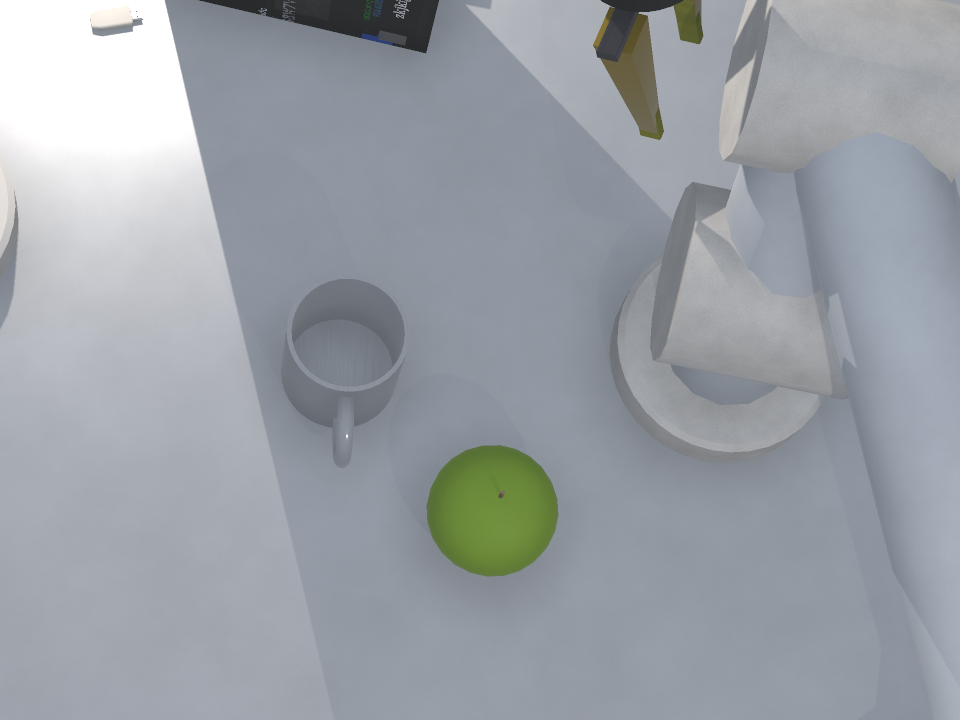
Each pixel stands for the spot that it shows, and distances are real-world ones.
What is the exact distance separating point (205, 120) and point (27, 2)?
143 millimetres

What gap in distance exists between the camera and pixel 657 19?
4.914ft

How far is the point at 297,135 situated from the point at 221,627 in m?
0.331

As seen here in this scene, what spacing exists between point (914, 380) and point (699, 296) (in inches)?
6.00

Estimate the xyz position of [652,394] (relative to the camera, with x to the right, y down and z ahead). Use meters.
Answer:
(0.109, 0.022, 1.380)

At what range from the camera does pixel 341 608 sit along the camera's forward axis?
1350 millimetres

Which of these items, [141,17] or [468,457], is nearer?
[468,457]

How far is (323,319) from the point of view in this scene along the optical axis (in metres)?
1.395

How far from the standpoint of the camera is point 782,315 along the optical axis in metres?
1.248

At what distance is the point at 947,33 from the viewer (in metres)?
1.149

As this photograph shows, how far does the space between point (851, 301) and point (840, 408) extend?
0.929 feet

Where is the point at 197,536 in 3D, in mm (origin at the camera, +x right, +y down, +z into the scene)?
(-176, 110, 1352)

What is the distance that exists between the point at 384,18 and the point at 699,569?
1.358 ft

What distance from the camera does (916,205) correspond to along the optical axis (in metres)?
1.147

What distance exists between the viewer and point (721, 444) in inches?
54.21

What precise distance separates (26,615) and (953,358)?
1.894ft

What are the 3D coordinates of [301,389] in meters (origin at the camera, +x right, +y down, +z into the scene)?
(-0.110, 0.018, 1.338)

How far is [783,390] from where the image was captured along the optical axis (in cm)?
139.2

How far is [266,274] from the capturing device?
140.8 centimetres
